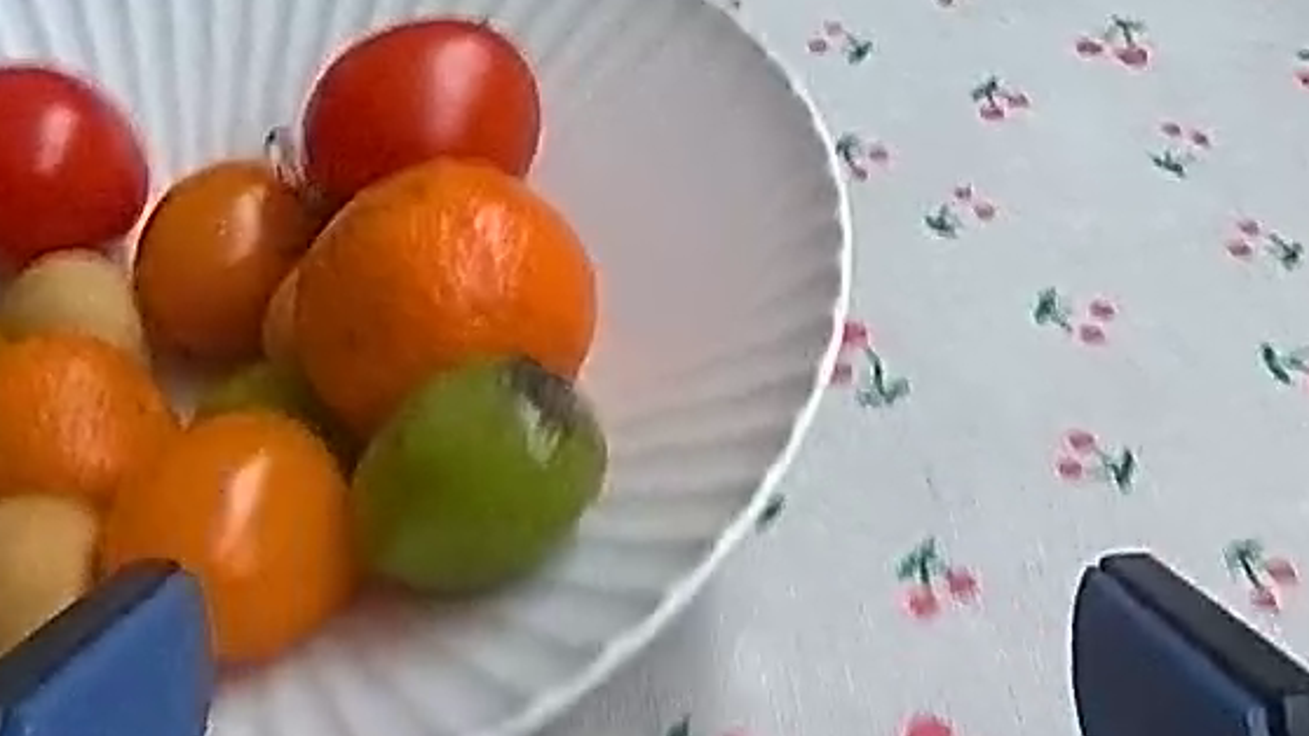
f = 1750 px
On screen, relative to the white ribbed plate at <686, 160>, is the orange tomato at <245, 498> up or down? Down
Which horizontal direction does the orange tomato at <245, 498> take toward the white ribbed plate at <686, 160> in this image, right or left? Right
Horizontal direction for moving the orange tomato at <245, 498> to the green fruit at <479, 476>? (left/right) Right
Is the green fruit at <479, 476> less than 2 inches in width? Yes
